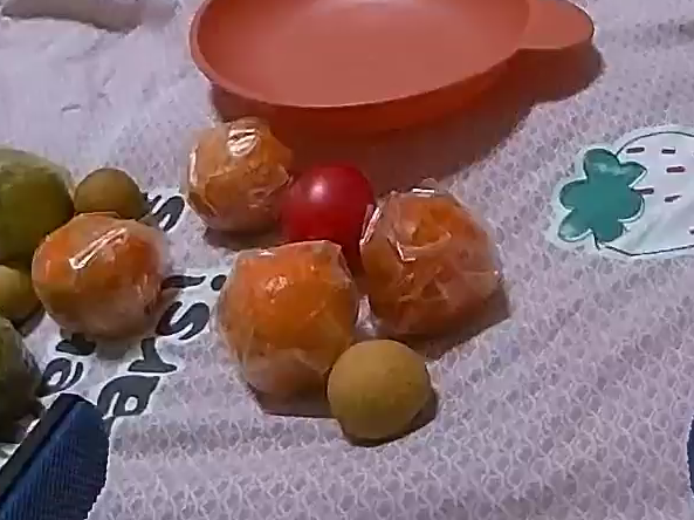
Set the gripper width for the small yellow-green round fruit at column 377, row 383: how wide is it? Maybe 0.025 meters.
Tell me the distance between the red tomato at column 331, row 198 and the orange oval plastic dish at column 390, row 28. approx 0.118 meters
Tell which is farther away: the orange oval plastic dish or the small yellow-green round fruit at column 377, row 383. I think the orange oval plastic dish.
